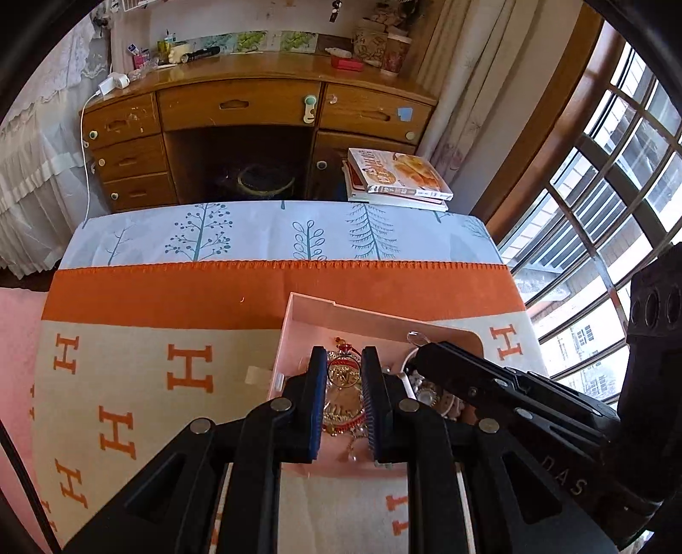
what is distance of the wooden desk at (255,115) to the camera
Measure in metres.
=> 0.611 m
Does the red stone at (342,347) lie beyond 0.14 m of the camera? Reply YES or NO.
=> YES
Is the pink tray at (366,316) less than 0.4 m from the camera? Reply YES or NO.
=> YES
